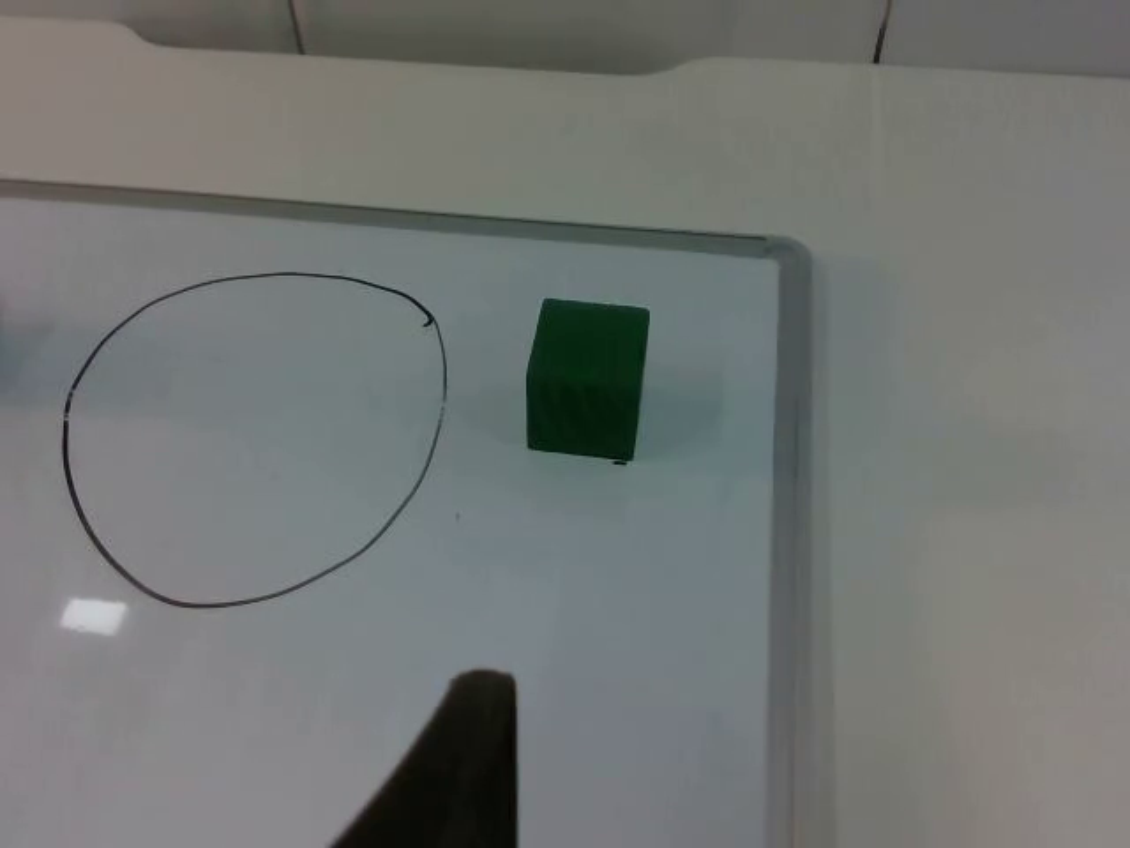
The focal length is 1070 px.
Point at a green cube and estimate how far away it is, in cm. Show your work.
Position in the image: (587, 375)
Edge pixels: (577, 454), (592, 303)
Apparent size = √((592 − 577)² + (454 − 303)²) = 152 px
True size ≈ 6.8 cm
Distance from the camera = focal length × true size / apparent size = 1070 × 6.8 / 152 = 47.9 cm
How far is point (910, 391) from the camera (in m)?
0.52
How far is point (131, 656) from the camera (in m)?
0.42
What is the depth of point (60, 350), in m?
0.54
